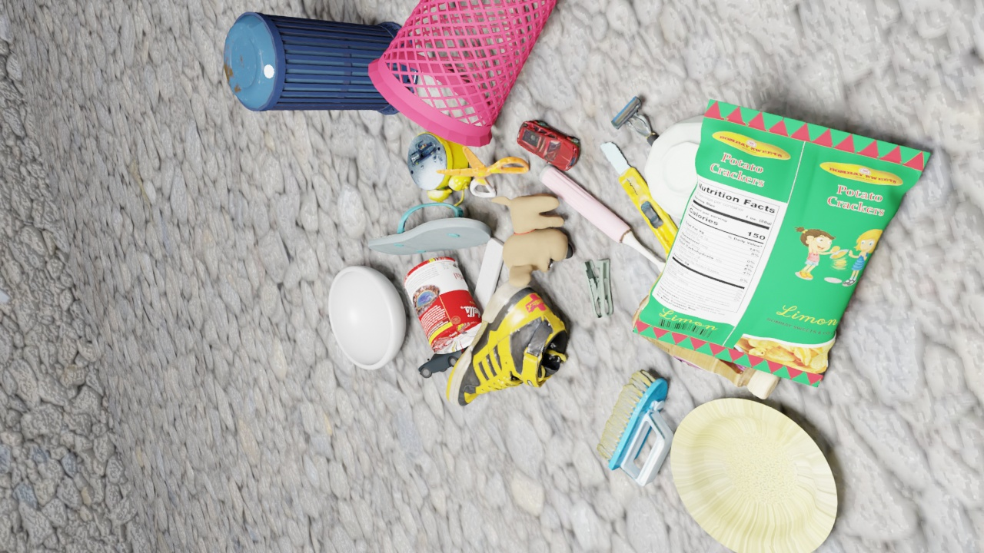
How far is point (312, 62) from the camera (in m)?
0.947
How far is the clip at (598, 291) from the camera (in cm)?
90.1
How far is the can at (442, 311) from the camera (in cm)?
103.6
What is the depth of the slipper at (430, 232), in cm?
105.2
